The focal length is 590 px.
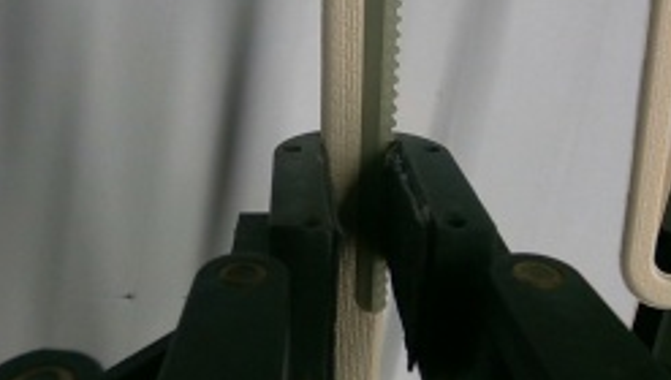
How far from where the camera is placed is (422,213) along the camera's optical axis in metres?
0.077

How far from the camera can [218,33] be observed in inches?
6.01

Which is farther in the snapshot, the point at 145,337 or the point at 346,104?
the point at 145,337

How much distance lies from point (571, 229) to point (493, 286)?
28.2 centimetres

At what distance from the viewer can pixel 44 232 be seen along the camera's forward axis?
136 millimetres

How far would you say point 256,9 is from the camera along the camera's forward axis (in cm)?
15.9

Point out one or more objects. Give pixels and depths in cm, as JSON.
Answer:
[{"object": "ribbed grey strip", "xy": [389, 12], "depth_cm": 7.9}]

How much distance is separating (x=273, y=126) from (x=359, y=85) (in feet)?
0.309

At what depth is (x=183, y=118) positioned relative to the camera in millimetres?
152

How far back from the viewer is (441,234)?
7.3 cm

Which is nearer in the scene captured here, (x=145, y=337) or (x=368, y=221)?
(x=368, y=221)

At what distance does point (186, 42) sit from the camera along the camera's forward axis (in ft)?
0.483

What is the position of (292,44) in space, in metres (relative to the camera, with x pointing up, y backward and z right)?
(0.043, -0.170, -0.013)

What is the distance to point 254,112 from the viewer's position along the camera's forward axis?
0.167 meters

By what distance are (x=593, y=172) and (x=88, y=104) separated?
27.7 cm

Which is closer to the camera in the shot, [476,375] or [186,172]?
[476,375]

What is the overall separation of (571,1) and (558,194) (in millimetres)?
96

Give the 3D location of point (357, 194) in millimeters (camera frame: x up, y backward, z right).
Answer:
(0, -87, 3)
